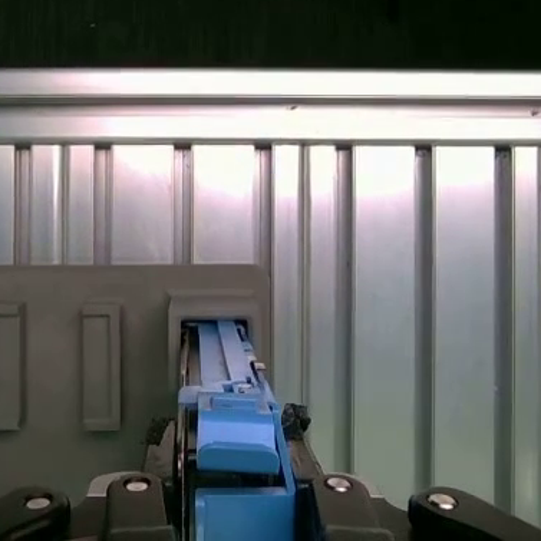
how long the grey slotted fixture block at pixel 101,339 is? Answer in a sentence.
The estimate for the length of the grey slotted fixture block at pixel 101,339 is 5.9cm.
